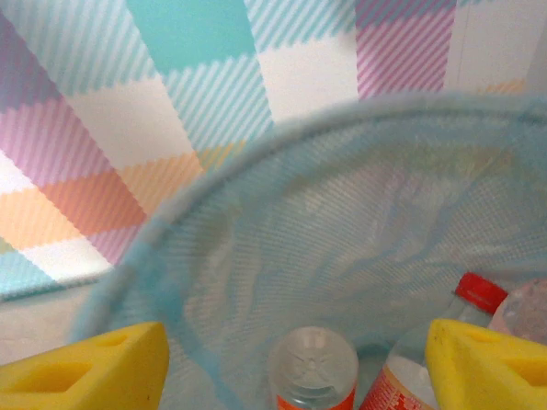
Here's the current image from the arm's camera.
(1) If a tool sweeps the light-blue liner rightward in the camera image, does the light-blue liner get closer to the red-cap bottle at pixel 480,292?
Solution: Yes
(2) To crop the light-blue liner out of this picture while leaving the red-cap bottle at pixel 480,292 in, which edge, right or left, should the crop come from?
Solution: Left
